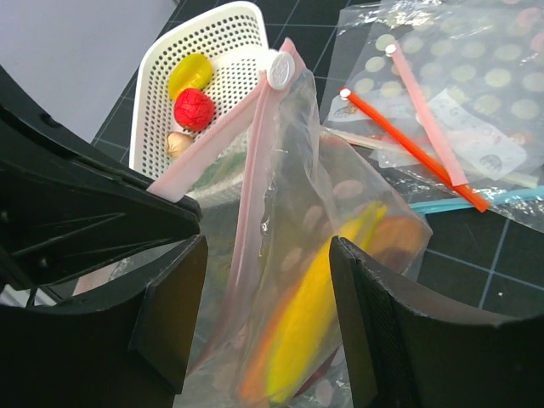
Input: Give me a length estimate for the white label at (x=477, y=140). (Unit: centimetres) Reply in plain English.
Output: Best guess, 13.0 cm.
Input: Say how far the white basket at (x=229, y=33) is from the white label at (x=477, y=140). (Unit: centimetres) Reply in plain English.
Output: About 44.1 cm.
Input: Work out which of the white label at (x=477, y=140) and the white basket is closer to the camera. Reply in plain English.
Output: Closer: the white label
